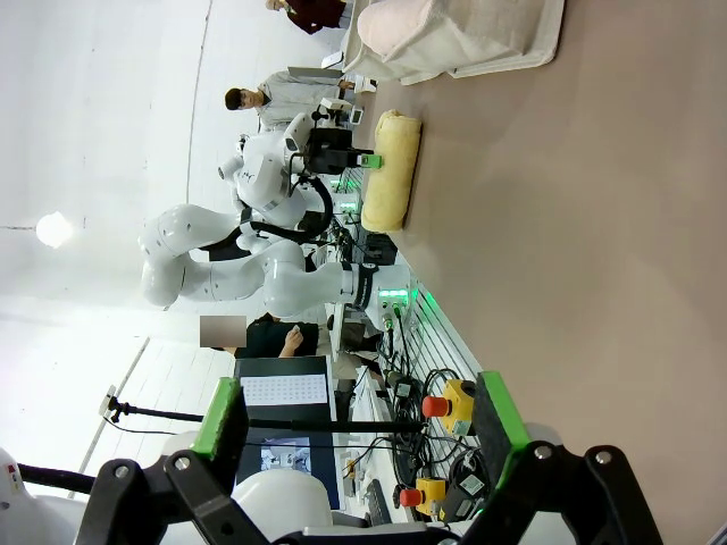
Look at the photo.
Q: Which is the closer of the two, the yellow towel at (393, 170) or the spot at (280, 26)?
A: The yellow towel at (393, 170).
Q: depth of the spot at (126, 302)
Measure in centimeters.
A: 397.2 centimeters.
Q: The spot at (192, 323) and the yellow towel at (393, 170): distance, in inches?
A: 147.3 inches.
